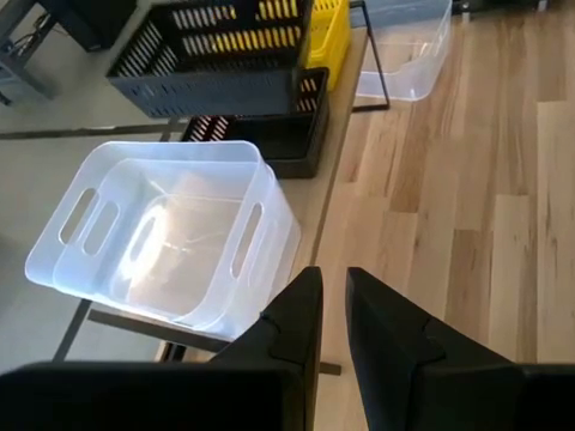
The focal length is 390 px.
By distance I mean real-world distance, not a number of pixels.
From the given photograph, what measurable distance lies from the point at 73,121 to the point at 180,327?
301.1 centimetres

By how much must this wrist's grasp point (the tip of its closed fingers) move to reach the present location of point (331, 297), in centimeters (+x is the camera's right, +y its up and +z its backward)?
(4.0, -8.2, -37.2)

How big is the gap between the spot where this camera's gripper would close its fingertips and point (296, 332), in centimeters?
4.4

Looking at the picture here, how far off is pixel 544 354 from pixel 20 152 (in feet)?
11.35

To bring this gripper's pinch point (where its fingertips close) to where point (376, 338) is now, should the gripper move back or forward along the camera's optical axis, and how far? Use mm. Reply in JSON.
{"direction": "back", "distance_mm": 33}

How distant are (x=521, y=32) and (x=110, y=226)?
621mm

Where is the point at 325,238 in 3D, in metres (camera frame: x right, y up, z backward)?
(0.052, -0.032, -0.525)

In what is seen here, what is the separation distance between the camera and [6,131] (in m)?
3.21

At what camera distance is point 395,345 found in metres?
0.07

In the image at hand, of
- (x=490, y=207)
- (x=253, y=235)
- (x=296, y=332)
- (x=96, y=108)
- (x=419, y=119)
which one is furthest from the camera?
(x=96, y=108)

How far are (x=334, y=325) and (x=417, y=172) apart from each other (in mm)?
230

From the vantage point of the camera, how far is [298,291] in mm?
87

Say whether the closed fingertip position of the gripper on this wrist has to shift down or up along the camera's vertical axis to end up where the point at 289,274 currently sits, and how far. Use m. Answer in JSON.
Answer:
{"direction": "down", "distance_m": 0.033}

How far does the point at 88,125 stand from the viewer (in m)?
2.75

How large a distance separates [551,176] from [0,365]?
239.2 centimetres

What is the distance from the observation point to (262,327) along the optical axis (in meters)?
0.07

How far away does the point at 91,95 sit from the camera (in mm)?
2941

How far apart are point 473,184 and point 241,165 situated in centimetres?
31.1

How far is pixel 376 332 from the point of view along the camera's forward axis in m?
0.07

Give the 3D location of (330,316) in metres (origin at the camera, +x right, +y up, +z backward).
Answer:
(0.052, -0.123, -0.469)

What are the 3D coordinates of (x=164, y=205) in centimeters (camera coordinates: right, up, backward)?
(-13.4, 1.1, -43.0)

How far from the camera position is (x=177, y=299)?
37.9 cm

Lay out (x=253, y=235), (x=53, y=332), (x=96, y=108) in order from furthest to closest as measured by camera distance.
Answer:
1. (x=96, y=108)
2. (x=53, y=332)
3. (x=253, y=235)

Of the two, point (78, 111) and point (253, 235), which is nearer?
point (253, 235)

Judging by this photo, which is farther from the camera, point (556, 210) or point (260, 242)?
point (556, 210)

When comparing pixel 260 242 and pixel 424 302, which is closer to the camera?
pixel 260 242

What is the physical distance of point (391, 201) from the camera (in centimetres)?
51.2
